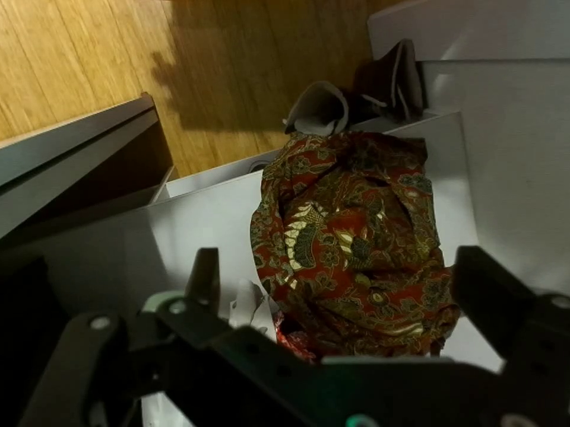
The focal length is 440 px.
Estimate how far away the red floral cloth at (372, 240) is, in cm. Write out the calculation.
Actual size ≈ 33.3 cm
Edge pixels: (256, 265), (435, 228)
Size in pixels = sqrt((435 - 256)^2 + (265 - 228)^2) = 183 px
Distance from the camera = focal length * actual size / size in pixels = 440 * 33.3 / 183 = 80.1 cm
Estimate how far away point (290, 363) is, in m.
0.089
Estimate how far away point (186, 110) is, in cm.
112.8
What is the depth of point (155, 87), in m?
1.105
